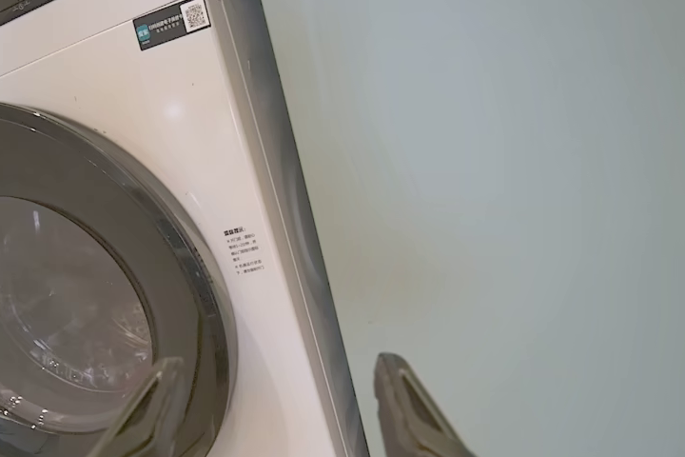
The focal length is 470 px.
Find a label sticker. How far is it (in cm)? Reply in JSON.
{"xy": [177, 19], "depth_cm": 39.5}
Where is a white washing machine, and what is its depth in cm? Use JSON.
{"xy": [16, 133], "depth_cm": 42.8}
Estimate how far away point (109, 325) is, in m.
0.535
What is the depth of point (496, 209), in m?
0.423
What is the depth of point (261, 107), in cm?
41.6
